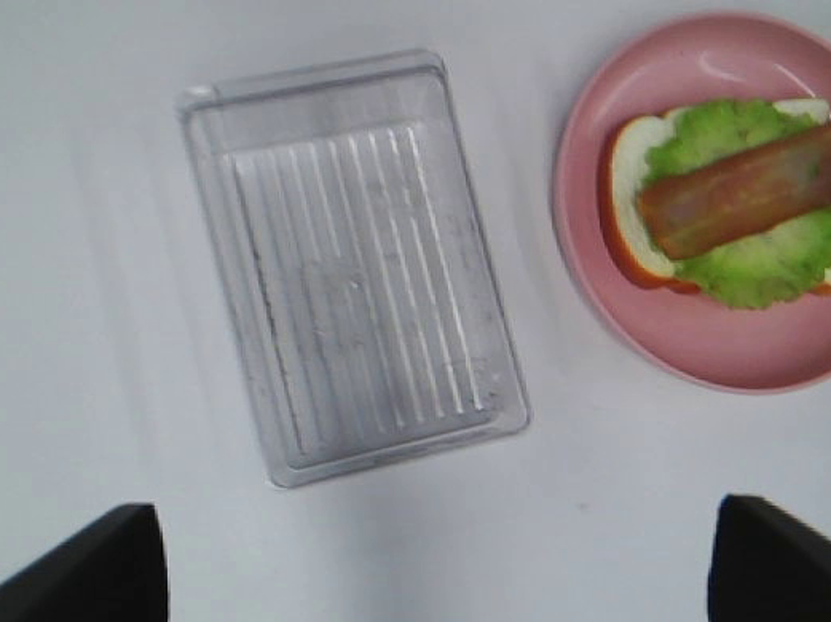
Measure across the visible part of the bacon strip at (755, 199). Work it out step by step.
True span ≈ 4.4 cm
Edge pixels: (740, 153), (766, 230)
Span in pixels = sqrt((766 - 740)^2 + (230 - 153)^2) = 81 px
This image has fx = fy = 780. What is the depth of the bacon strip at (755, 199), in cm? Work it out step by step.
Depth = focal length * true span / span in pixels = 780 * 4.4 / 81 = 42.4 cm
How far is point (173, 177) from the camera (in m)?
0.422
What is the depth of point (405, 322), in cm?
43.1
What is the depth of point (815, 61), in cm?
44.8
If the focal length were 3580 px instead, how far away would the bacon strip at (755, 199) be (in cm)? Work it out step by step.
Depth = focal length * true span / span in pixels = 3580 * 4.4 / 81 = 194.5 cm
